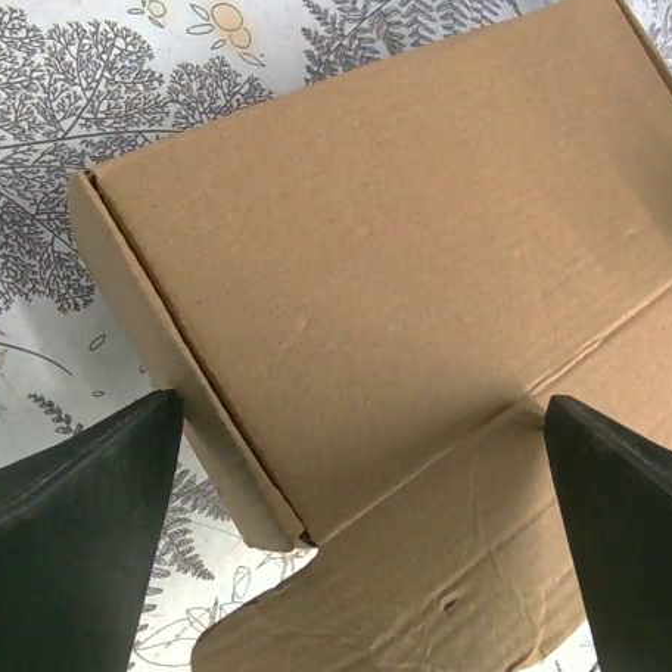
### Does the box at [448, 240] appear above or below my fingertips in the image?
above

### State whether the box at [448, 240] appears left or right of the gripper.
right

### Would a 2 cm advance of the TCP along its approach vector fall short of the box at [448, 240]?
yep

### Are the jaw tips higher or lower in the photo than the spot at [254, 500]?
higher

